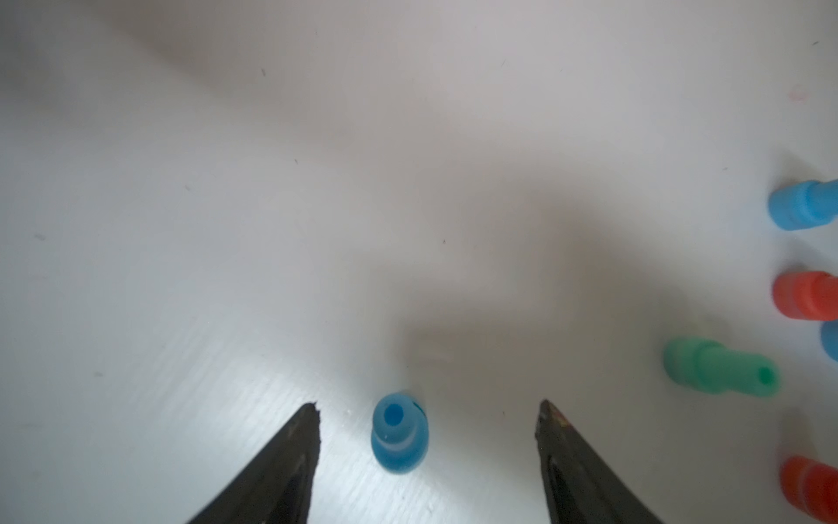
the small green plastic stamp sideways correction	0.14 m to the right
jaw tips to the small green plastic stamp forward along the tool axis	0.05 m
